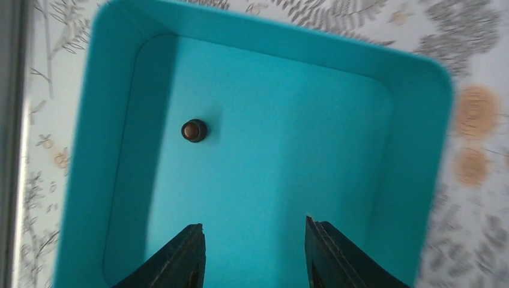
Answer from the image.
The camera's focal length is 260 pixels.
left or right of the jaws: the teal tray @ (x=322, y=106)
Right.
would 0.06 m of forward travel leave the gripper short of the teal tray @ (x=322, y=106)
Write 1 for yes and 0 for no.
1
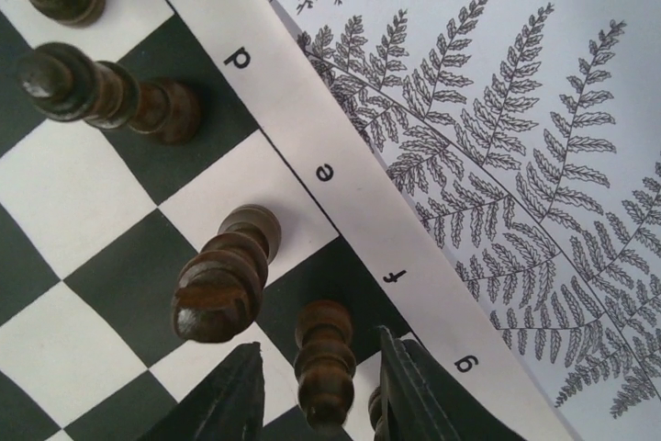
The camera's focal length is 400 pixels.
left or right of the jaws: the white square @ (x=56, y=348)
Left.
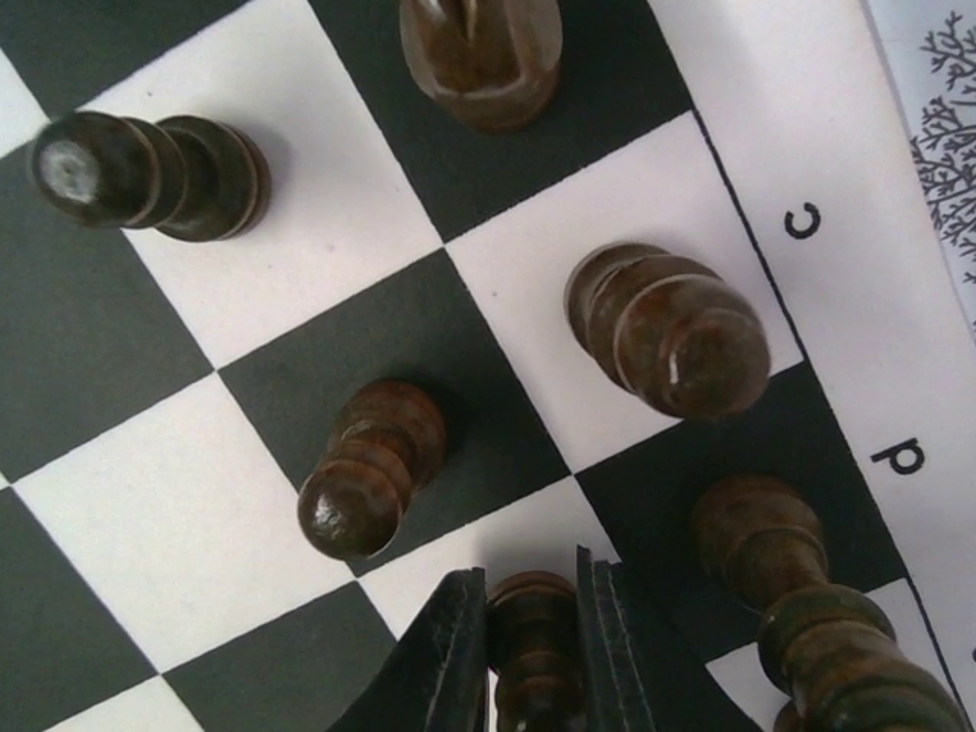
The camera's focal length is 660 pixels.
left or right of the jaws: the dark pawn @ (x=173, y=176)
Left.
